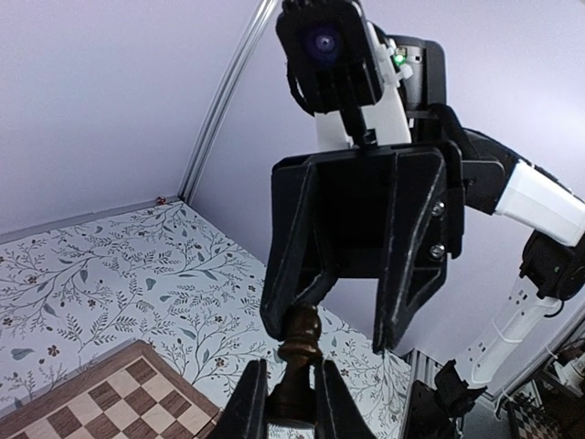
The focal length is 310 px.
> Which object lies further away from the lens, pixel (42, 389) or pixel (441, 347)?
pixel (441, 347)
> Report the depth value at pixel (154, 50). In inches, please. A rough figure will do.
20
> Compare the depth of pixel (153, 145) and pixel (108, 426); which is closer to the camera?
pixel (108, 426)
